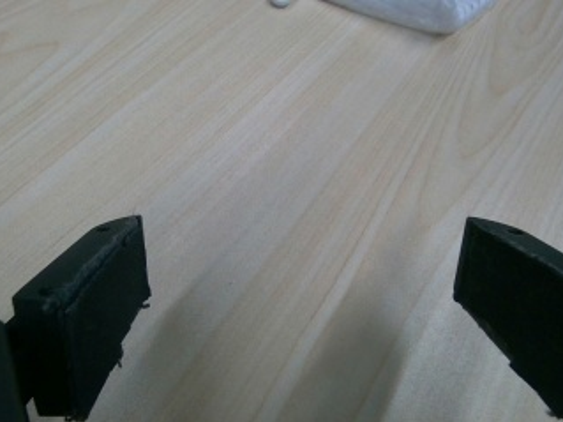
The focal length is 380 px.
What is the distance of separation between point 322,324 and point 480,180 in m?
0.085

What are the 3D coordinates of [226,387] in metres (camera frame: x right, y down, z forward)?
(-0.015, 0.050, 0.106)

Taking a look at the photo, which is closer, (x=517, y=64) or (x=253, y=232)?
(x=253, y=232)

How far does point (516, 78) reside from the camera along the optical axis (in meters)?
0.178

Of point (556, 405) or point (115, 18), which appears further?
point (115, 18)

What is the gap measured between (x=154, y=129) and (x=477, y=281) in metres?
0.119

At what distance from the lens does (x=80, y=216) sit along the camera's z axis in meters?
0.126

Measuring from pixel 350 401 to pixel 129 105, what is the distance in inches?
5.18

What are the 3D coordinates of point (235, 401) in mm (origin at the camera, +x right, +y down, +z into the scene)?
(-13, 53, 105)

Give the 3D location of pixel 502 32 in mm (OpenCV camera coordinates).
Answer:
(110, -89, 194)

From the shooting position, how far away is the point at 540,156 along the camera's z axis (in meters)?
0.158

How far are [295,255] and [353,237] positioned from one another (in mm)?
21

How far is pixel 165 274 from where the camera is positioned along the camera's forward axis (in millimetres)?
120

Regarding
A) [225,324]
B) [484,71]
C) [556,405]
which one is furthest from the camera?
[484,71]

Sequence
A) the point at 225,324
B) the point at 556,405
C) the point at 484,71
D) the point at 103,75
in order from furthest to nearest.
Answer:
the point at 484,71 > the point at 103,75 > the point at 225,324 > the point at 556,405

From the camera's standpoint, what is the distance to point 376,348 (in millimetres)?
116

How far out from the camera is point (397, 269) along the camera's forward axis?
0.128 meters

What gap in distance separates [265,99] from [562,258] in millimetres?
117

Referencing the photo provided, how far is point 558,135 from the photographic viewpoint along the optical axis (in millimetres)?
164

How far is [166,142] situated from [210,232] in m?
0.041

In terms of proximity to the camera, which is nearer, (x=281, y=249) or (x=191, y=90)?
(x=281, y=249)

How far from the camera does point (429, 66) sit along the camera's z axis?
17.7cm

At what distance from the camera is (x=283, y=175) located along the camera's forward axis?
141 millimetres
